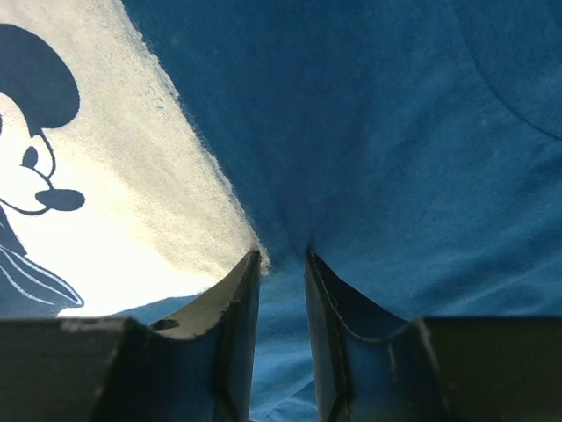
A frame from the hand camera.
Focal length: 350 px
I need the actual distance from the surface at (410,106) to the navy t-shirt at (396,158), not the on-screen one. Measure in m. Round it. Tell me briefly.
The surface at (410,106) and the navy t-shirt at (396,158) sit about 0.02 m from each other.
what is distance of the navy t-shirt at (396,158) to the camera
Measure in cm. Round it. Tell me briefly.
The navy t-shirt at (396,158) has a depth from the camera of 12 cm.
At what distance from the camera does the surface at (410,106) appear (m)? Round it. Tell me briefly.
The surface at (410,106) sits 0.11 m from the camera.
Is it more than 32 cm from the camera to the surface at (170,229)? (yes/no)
No.
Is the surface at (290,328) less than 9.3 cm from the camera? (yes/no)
No.
